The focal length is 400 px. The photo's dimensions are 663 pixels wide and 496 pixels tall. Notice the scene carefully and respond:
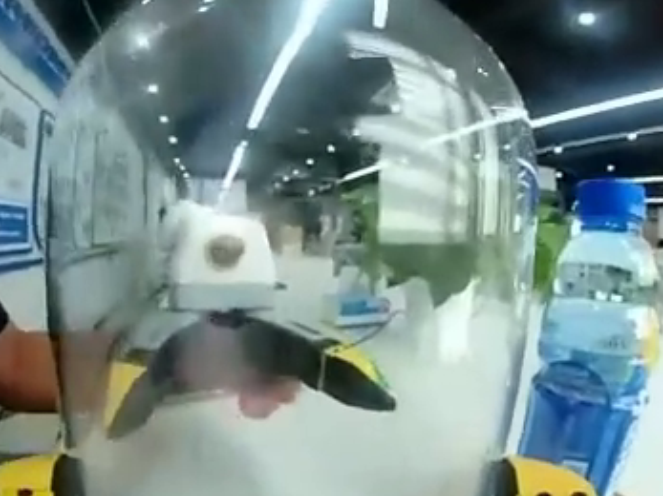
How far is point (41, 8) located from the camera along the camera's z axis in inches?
76.30

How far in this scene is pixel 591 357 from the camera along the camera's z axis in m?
0.15

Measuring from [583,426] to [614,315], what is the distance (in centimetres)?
5.3

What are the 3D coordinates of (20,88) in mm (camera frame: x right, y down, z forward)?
(-1987, -1095, 1909)

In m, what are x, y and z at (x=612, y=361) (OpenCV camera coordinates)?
(0.129, 0.048, 0.145)

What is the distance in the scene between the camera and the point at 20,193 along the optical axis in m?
2.08

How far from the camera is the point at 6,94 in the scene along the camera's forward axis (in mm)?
1732

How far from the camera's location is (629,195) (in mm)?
157

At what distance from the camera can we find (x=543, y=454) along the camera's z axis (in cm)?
16.6

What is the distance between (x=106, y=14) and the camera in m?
2.64

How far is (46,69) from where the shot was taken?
2.31 m

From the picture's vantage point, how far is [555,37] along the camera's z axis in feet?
8.74

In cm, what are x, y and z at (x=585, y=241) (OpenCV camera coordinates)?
(12.4, -0.5, 16.9)
